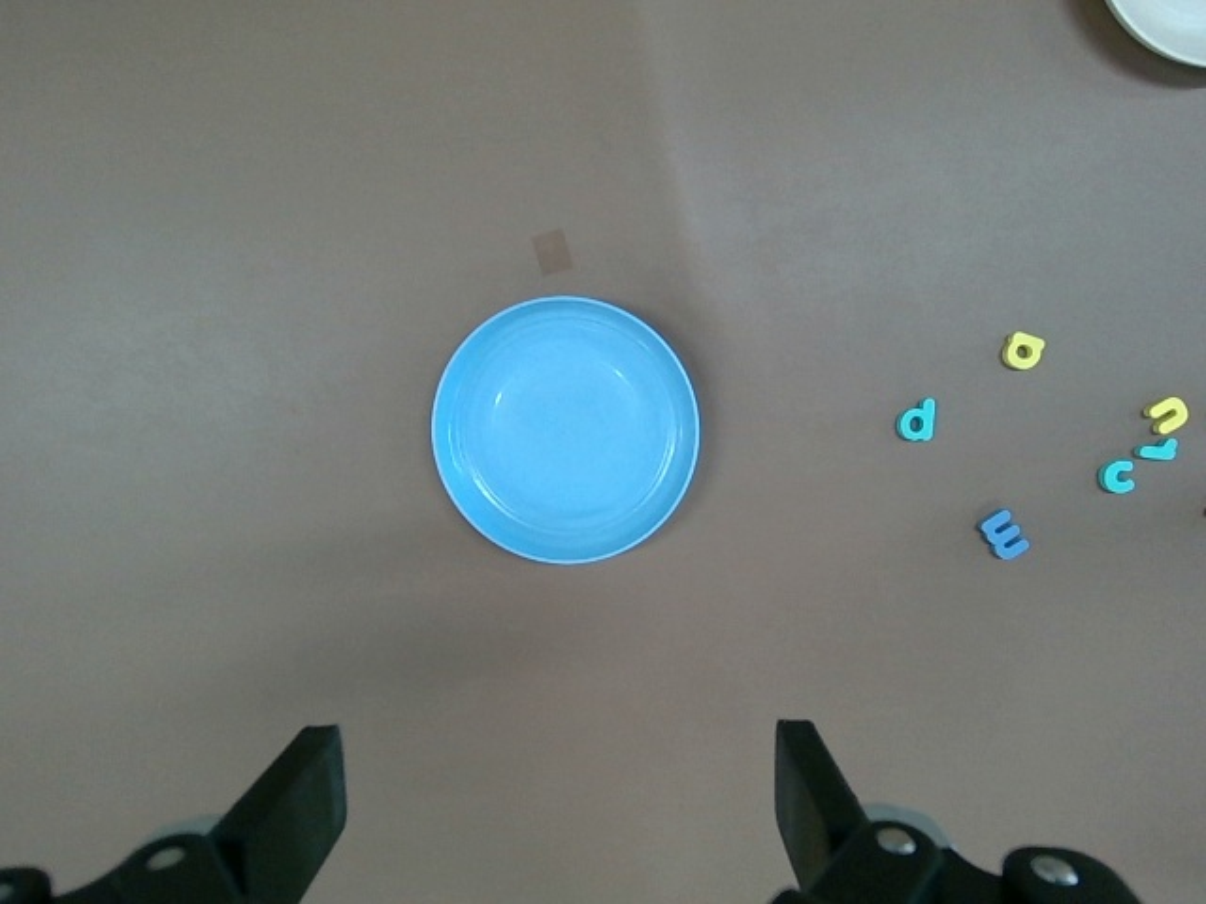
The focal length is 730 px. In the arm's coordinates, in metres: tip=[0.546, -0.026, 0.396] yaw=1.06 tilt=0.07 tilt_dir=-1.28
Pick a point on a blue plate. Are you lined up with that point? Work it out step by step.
Blue plate: pixel (568, 413)
Spot straight below the gripper: (621, 469)
Gap right in the image: about -0.040 m
Gap up in the image: about 0.042 m
Image right, in the arm's axes = (cos(yaw), sin(yaw)) = (cos(1.06), sin(1.06)) = (0.489, 0.872)
Image up, in the arm's axes = (-sin(yaw), cos(yaw)) = (-0.872, 0.489)
Move = gap right * image right + gap up * image up = -0.040 * (0.489, 0.872) + 0.042 * (-0.872, 0.489) = (-0.056, -0.014) m
New position = tip + move = (0.546, -0.026) + (-0.056, -0.014) = (0.490, -0.040) m
Length of the move = sqrt((-0.056)^2 + (-0.014)^2) = 0.058 m
Lined up (within 0.02 m)? 0.058 >= 0.02, so no
